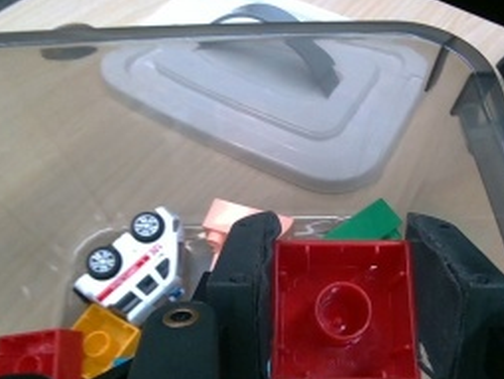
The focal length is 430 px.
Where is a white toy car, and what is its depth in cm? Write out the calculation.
Pixel: (131, 278)
Edges: (98, 302), (181, 238)
Span in the image = √((181 - 98)² + (302 - 238)²) = 105 px
Actual span ≈ 5.1 cm
Depth = focal length × actual span / span in the image = 430 × 5.1 / 105 = 20.9 cm
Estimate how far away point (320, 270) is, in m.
0.101
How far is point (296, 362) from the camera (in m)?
0.092
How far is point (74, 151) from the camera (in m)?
0.226
